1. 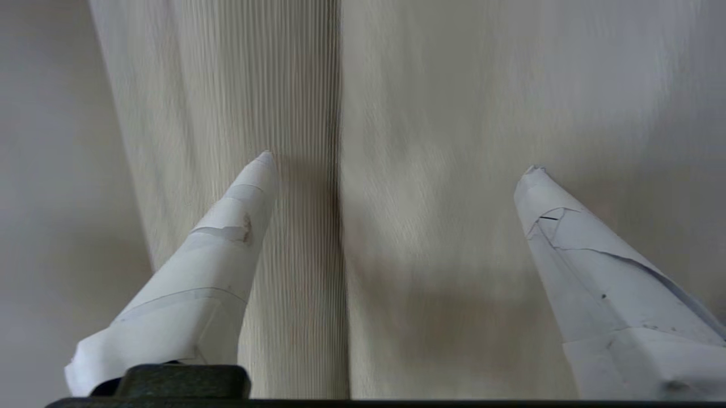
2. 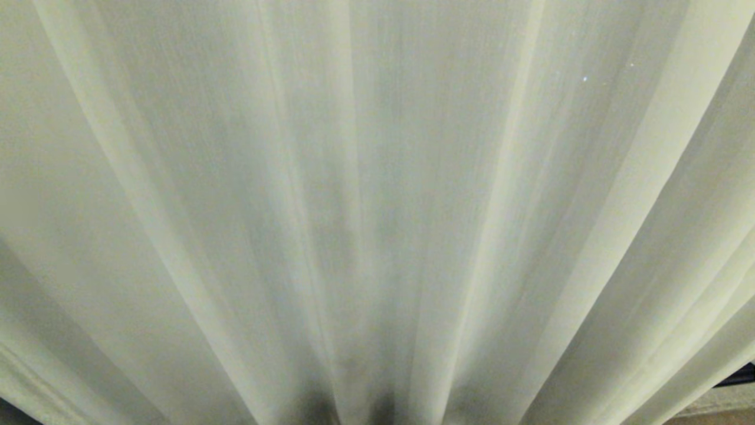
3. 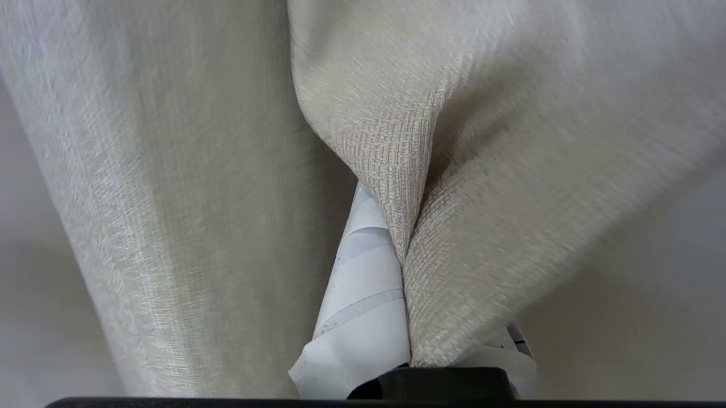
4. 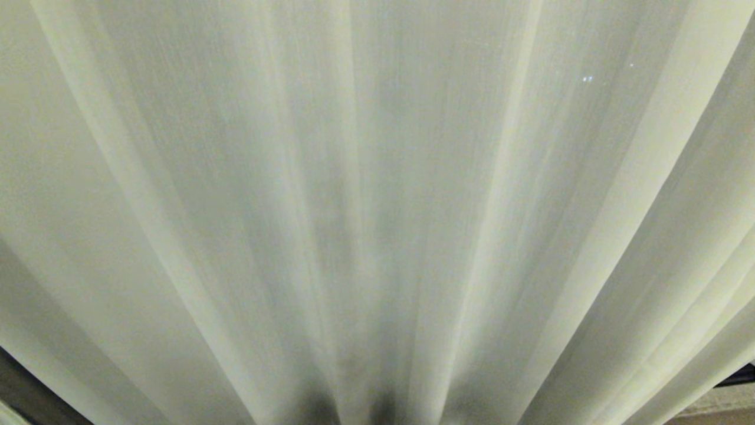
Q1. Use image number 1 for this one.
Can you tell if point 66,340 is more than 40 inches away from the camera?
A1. No

